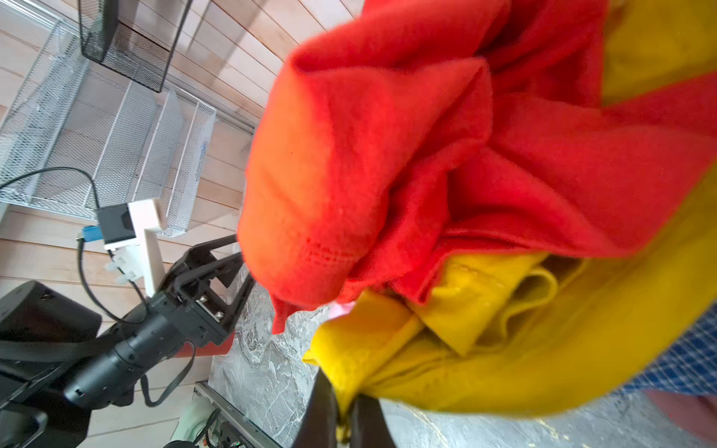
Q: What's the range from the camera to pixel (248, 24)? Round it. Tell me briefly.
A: About 55 centimetres.
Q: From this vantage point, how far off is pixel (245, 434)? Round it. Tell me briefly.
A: About 43 centimetres.
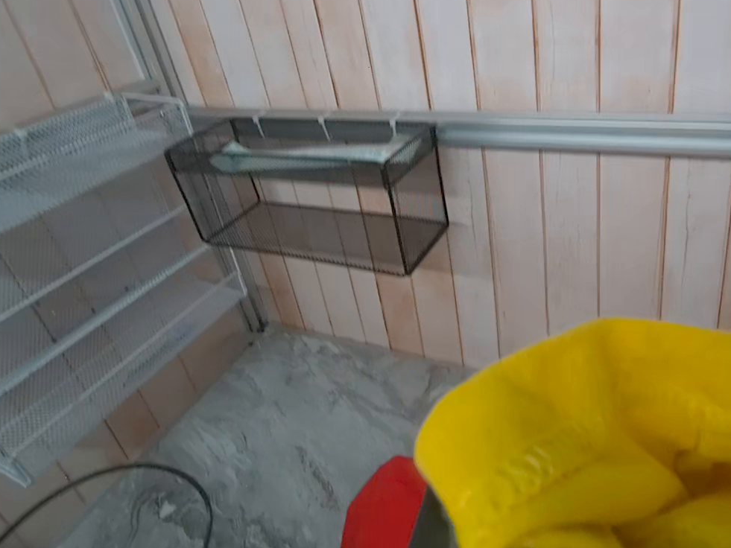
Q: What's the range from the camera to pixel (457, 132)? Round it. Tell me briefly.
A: About 57 centimetres.
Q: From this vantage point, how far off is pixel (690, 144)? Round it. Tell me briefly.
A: About 44 centimetres.
